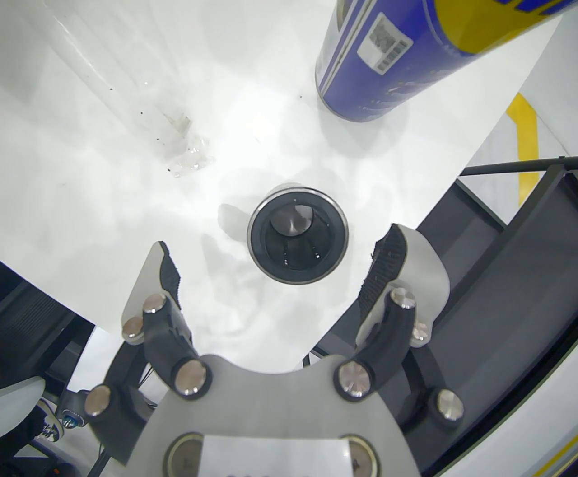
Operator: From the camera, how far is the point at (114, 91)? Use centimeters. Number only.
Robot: 15.6
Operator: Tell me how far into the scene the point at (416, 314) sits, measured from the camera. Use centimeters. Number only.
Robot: 7.7
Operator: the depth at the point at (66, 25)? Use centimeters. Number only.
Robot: 14.4
